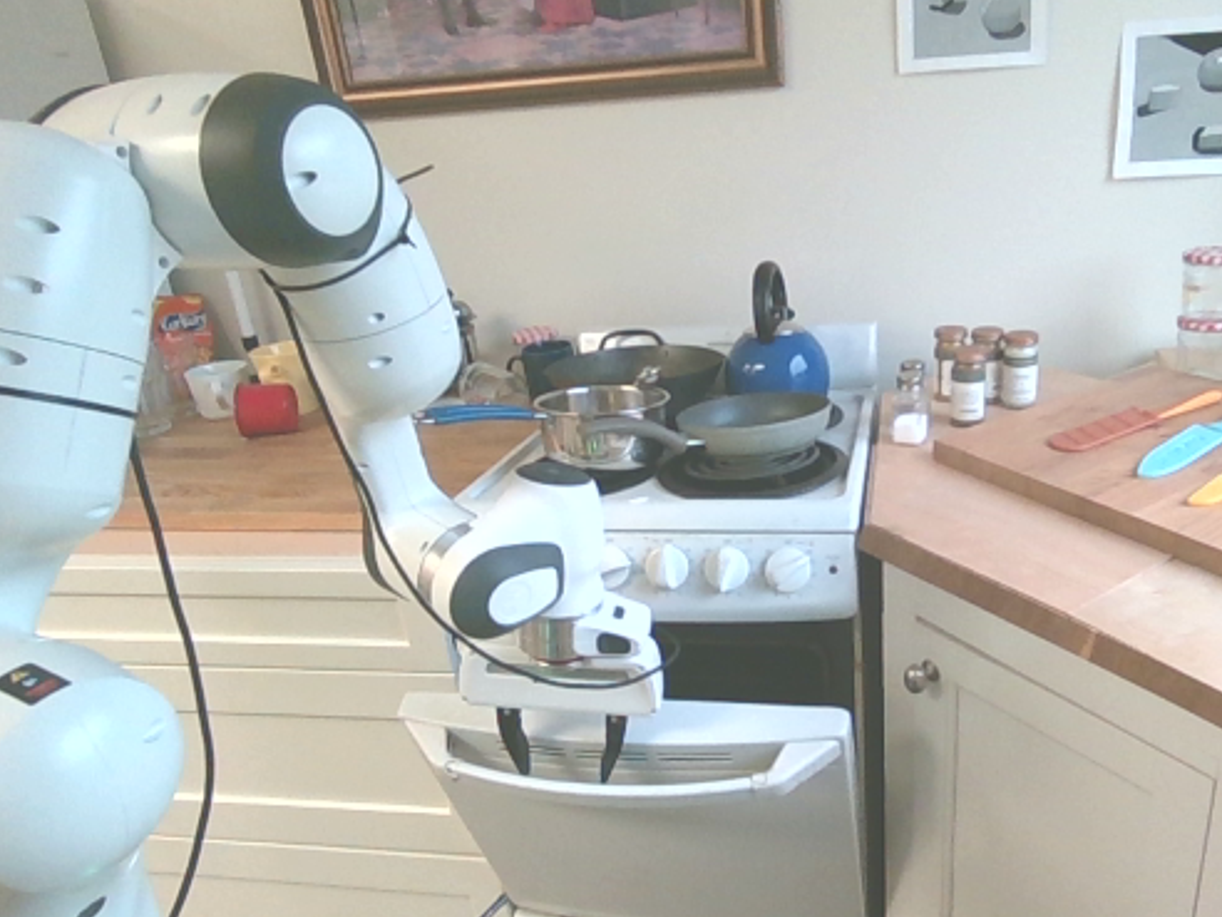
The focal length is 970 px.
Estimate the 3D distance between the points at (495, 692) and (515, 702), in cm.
2.2
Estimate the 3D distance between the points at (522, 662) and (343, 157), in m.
0.55
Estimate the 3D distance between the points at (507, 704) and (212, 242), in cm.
56.8
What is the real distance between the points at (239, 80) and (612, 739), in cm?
67.9
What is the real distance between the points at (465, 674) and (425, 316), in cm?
41.3
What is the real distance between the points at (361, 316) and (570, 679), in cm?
43.4
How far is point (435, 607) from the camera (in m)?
0.81
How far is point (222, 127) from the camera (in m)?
0.49
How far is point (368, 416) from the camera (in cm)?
69.9
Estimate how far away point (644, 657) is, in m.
0.93
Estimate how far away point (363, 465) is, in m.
0.81
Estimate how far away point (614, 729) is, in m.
0.97
